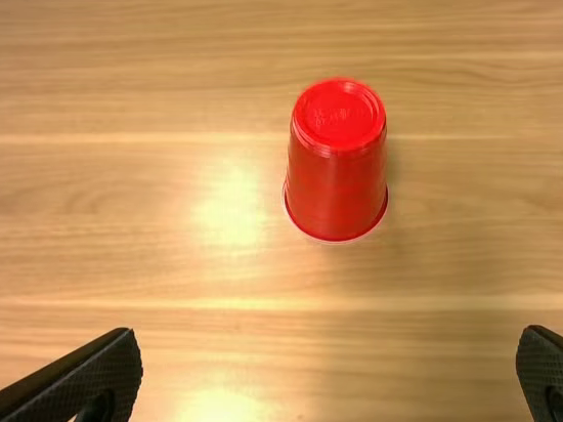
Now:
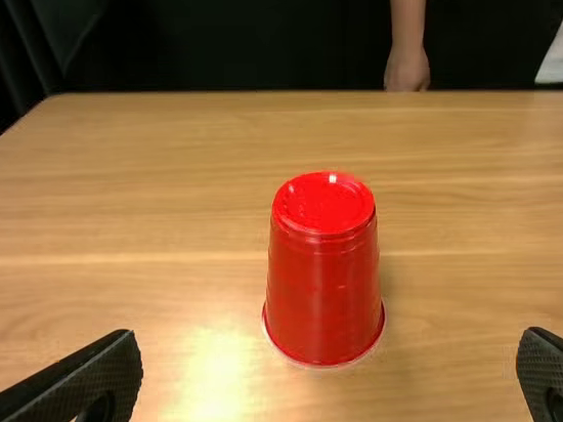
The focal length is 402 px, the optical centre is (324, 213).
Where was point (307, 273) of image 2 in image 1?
[323, 178]
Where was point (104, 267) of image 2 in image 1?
[137, 147]
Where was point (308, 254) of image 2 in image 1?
[323, 164]
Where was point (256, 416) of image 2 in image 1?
[281, 278]
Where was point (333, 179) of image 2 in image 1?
[348, 89]
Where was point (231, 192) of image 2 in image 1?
[246, 65]
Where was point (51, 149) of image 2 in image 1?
[51, 7]
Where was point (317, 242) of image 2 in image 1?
[332, 155]
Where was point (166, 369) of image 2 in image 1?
[206, 240]
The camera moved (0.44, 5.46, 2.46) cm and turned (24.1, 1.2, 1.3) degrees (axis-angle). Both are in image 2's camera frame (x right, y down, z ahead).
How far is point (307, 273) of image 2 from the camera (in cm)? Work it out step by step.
In image 1: (323, 178)
Lens distortion: small
Corrected for the turn = (323, 178) rotated by (-24.1, -1.2, -1.3) degrees = (315, 353)
Shift in y = 353 − 273 = 80 px
Pixels from centre = 353 − 213 = 140 px
Depth = (focal length × move down − pixels from centre × move ahead) ÷ shift = (402 × 5.46 − 140 × 2.46) ÷ 80 = (2194.92 − 344.4) ÷ 80 = 1850.52 ÷ 80 = 23.1 cm
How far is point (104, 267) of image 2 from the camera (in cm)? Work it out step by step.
In image 1: (137, 147)
Lens distortion: small
Corrected for the turn = (137, 147) rotated by (-24.1, -1.2, -1.3) degrees = (123, 324)
Shift in y = 324 − 267 = 57 px
Pixels from centre = 324 − 213 = 111 px
Depth = (focal length × move down − pixels from centre × move ahead) ÷ shift = (402 × 5.46 − 111 × 2.46) ÷ 57 = (2194.92 − 273.06) ÷ 57 = 1921.86 ÷ 57 = 33.7 cm
